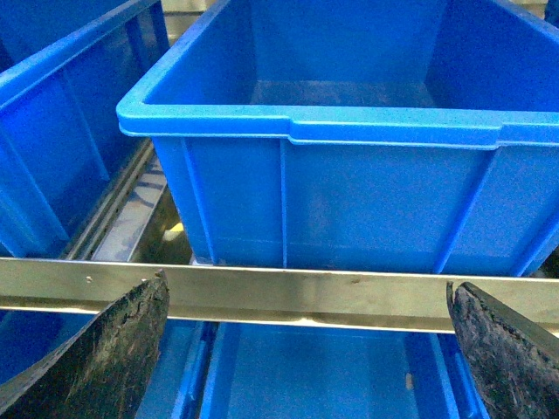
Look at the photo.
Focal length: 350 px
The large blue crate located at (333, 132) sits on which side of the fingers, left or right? right
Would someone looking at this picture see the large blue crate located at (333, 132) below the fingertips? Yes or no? no
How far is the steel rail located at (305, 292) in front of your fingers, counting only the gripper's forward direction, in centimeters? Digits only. 14.5
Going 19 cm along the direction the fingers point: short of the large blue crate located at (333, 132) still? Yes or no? no
